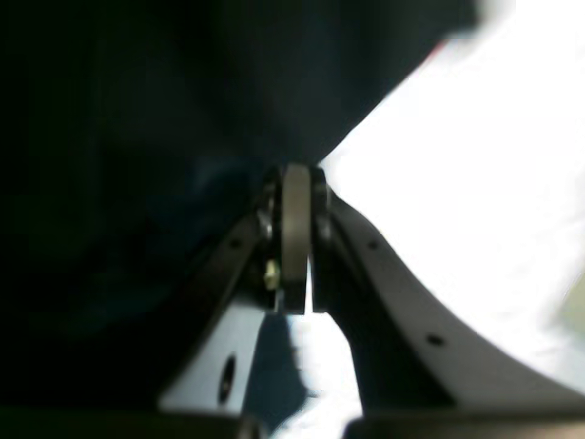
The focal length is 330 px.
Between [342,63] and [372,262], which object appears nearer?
[372,262]

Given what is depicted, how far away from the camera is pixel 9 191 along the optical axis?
16.5cm

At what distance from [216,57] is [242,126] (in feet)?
0.123

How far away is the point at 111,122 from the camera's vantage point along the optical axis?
0.171 metres

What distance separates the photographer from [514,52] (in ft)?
0.765

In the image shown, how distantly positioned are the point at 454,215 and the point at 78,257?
9.99 inches

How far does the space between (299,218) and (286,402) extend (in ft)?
0.648

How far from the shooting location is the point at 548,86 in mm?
251

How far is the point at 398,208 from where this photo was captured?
0.799 feet

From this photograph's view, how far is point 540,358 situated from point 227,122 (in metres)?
0.392

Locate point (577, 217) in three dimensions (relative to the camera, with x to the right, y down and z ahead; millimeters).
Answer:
(267, -1, 302)

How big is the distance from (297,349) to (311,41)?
195 millimetres

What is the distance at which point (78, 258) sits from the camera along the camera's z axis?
0.173 meters

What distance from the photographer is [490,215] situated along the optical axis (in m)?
0.271

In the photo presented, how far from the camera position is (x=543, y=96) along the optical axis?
0.252m

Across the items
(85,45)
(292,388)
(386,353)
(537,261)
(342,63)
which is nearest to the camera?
(386,353)

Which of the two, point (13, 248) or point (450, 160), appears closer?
point (13, 248)

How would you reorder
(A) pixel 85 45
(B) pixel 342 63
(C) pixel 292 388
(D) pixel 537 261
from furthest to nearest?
(D) pixel 537 261 > (C) pixel 292 388 > (B) pixel 342 63 > (A) pixel 85 45

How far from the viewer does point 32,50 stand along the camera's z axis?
6.12 inches

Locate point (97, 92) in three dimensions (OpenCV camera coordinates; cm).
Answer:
(-9.6, -6.2, 16.6)

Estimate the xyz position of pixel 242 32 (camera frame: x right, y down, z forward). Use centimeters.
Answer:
(-2.6, -9.9, 17.8)

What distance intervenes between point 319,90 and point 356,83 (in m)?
0.024

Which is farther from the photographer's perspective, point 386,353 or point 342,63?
point 342,63
